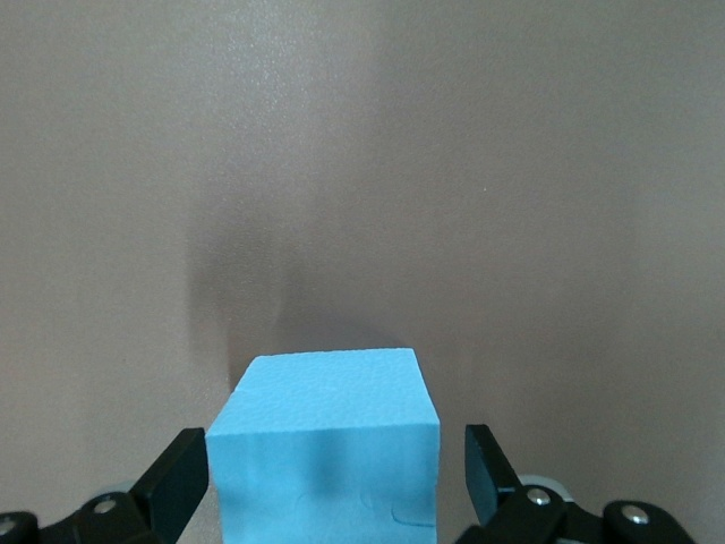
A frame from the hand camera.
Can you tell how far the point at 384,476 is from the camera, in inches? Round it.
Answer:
4 in.
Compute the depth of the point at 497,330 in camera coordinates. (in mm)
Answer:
169 mm.
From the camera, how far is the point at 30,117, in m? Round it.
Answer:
0.15 m.
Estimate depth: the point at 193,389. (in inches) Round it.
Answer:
7 in.
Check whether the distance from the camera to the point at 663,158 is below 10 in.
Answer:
Yes.
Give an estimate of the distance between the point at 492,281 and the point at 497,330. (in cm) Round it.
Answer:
2 cm.
